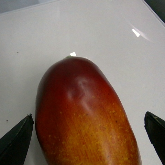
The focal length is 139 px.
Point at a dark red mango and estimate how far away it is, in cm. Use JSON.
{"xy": [86, 117], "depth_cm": 7.2}
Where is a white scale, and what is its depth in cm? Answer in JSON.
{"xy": [4, 51], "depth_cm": 15.9}
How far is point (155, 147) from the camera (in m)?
0.087
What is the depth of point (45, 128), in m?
0.080
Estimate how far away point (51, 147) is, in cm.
7.5
